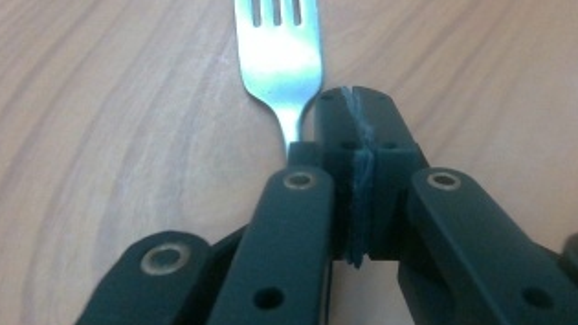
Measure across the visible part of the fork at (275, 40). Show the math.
Actual size ~ 2.2 cm
Edges: (239, 44), (318, 37)
Apparent size = sqrt((318 - 239)**2 + (44 - 37)**2) = 79 px
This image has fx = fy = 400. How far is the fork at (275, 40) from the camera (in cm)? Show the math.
Distance from the camera = focal length * actual size / apparent size = 400 * 2.2 / 79 = 11.1 cm
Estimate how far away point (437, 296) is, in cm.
7.2
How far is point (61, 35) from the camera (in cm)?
10.6
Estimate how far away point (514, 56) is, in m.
0.125
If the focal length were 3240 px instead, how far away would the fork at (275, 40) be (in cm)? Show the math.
Distance from the camera = focal length * actual size / apparent size = 3240 * 2.2 / 79 = 90.2 cm
